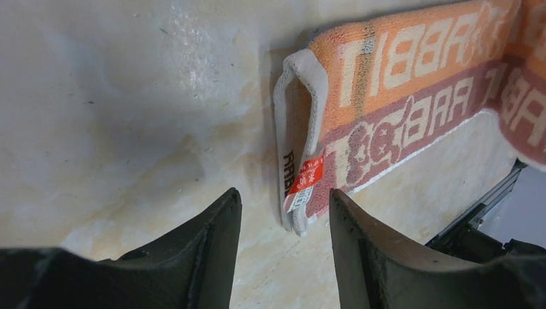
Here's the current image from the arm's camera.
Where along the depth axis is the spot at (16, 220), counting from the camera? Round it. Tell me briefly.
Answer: The spot at (16, 220) sits about 0.12 m away.
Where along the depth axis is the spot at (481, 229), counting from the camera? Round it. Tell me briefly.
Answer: The spot at (481, 229) sits about 0.69 m away.
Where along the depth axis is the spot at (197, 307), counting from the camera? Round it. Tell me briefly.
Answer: The spot at (197, 307) sits about 0.08 m away.
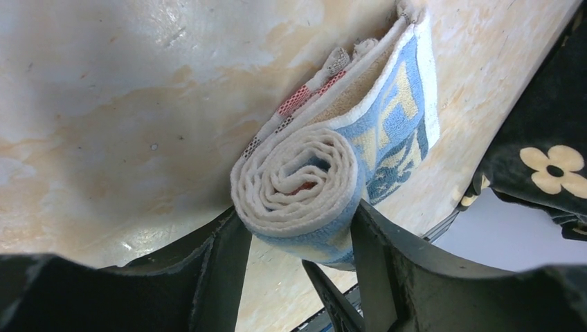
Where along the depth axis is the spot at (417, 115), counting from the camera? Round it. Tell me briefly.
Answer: The spot at (417, 115) sits about 0.18 m away.
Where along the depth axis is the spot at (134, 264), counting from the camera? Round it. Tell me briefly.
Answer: The spot at (134, 264) sits about 0.07 m away.
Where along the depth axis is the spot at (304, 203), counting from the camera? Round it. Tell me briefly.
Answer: The spot at (304, 203) sits about 0.11 m away.
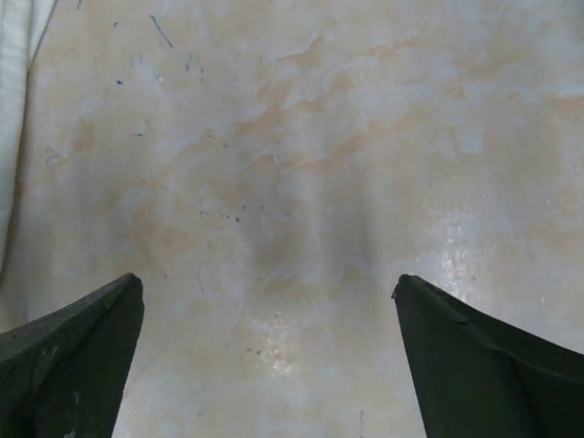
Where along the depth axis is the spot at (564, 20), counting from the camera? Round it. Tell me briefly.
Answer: The spot at (564, 20) sits about 0.24 m away.
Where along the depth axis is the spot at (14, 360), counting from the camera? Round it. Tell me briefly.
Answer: The spot at (14, 360) sits about 0.08 m away.
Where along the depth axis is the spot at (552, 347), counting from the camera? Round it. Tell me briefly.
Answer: The spot at (552, 347) sits about 0.09 m away.
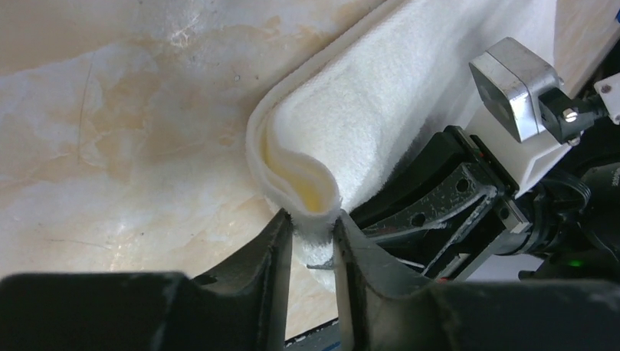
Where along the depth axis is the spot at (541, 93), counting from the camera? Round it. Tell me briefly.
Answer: The spot at (541, 93) sits about 0.15 m away.
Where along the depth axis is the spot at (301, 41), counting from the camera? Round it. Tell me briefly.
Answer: The spot at (301, 41) sits about 0.14 m away.
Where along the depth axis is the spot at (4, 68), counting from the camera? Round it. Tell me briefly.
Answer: The spot at (4, 68) sits about 0.09 m away.
